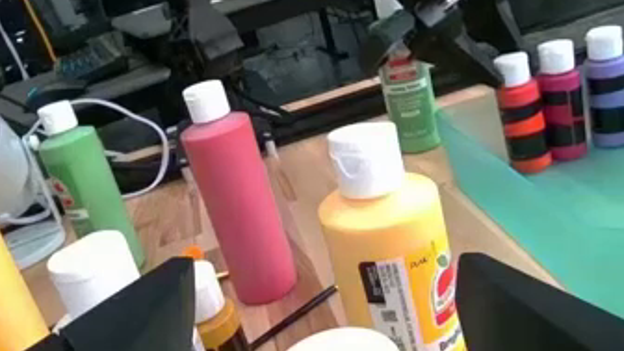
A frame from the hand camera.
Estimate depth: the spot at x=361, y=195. That's 233 mm.
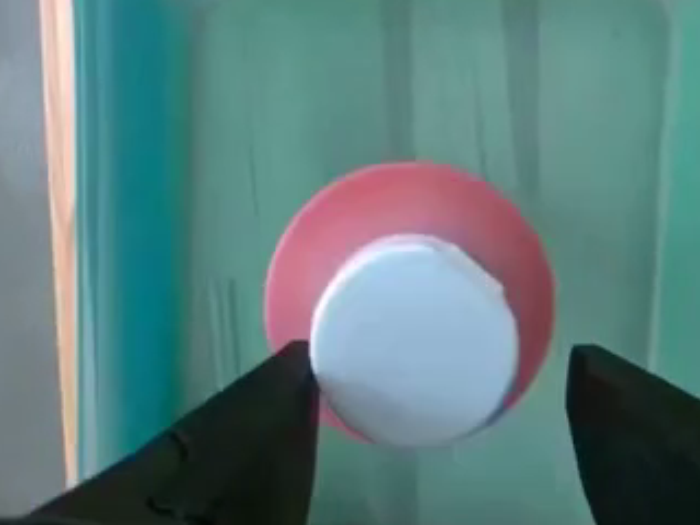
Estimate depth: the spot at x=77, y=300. That's 215 mm.
